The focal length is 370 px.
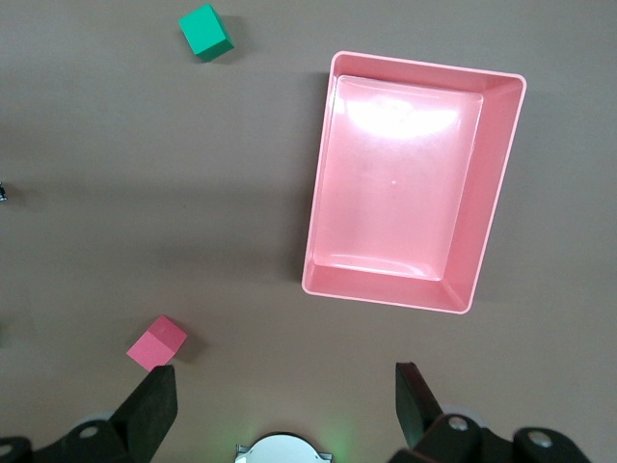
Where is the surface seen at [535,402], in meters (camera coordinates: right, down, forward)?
(0.409, 0.309, 0.672)

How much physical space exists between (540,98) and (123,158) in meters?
0.649

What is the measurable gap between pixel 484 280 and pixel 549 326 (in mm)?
145

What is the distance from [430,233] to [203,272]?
0.385 metres

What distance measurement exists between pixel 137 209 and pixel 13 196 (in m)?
0.213

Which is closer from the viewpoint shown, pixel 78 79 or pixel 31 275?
pixel 78 79

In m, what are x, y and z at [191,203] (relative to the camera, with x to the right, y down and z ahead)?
(-0.196, -0.049, 0.611)

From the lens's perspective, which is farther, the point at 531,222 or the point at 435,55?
the point at 531,222

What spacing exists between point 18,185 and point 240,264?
392mm

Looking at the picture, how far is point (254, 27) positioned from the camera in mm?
543

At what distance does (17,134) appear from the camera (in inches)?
23.45

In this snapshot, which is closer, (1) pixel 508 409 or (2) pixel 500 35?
(2) pixel 500 35

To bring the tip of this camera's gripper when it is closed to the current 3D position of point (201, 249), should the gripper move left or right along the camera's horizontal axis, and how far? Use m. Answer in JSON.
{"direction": "left", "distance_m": 0.175}

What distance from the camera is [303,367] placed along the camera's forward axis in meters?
0.675

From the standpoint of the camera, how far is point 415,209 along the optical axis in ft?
1.957

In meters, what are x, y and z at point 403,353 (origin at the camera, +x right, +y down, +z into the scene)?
(0.164, 0.214, 0.660)

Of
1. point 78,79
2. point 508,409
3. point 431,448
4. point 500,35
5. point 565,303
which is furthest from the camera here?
point 508,409

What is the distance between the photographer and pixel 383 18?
0.533m

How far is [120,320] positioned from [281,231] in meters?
0.343

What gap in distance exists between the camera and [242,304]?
0.651 meters

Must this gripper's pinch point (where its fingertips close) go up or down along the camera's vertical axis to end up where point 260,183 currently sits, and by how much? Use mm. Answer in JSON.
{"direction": "up", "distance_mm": 139}

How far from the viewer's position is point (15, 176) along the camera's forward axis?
612 mm

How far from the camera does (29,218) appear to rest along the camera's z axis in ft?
2.064

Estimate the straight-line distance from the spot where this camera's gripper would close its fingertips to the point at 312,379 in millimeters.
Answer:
558

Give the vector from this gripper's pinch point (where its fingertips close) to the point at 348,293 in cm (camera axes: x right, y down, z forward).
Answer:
(6.6, 2.9, 38.0)

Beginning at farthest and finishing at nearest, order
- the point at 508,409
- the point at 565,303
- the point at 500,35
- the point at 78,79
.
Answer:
1. the point at 508,409
2. the point at 565,303
3. the point at 78,79
4. the point at 500,35

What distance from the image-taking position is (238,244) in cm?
62.5
